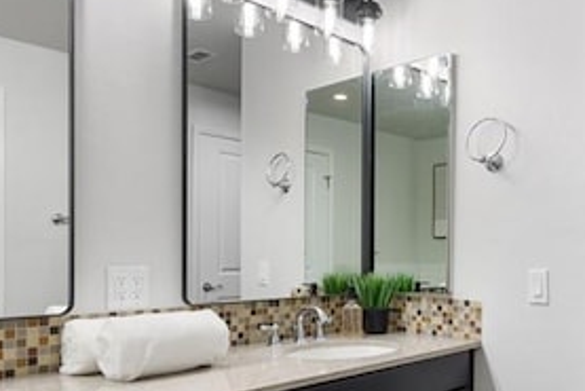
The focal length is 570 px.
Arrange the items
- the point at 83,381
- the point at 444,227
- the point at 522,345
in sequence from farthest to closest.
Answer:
the point at 444,227, the point at 522,345, the point at 83,381

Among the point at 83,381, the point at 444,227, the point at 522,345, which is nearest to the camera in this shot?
the point at 83,381

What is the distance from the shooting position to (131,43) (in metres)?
1.93

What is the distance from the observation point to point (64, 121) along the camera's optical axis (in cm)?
175

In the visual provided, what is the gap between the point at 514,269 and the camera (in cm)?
192

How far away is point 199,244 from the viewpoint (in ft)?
6.49

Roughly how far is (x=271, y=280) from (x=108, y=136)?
2.49ft

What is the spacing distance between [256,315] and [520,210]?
1040mm

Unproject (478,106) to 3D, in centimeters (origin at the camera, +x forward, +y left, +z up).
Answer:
(212, -71, 33)

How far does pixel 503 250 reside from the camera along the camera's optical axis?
197 centimetres

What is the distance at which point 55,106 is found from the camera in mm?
1750

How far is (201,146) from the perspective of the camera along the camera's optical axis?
6.66 ft

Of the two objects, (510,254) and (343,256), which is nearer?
(510,254)

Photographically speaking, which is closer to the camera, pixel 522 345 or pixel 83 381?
pixel 83 381

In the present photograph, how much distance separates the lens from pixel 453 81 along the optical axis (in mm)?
2213

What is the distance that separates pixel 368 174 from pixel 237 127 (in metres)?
0.66

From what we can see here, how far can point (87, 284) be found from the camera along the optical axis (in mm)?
1740

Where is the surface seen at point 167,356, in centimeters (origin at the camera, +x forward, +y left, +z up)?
(155, 32, -43)

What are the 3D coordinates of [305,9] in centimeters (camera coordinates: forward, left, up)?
(242, -7, 73)

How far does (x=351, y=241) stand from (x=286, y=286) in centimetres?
39

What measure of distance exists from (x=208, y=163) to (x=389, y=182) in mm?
829

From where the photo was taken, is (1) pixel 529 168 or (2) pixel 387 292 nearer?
(1) pixel 529 168

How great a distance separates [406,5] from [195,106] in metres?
1.05
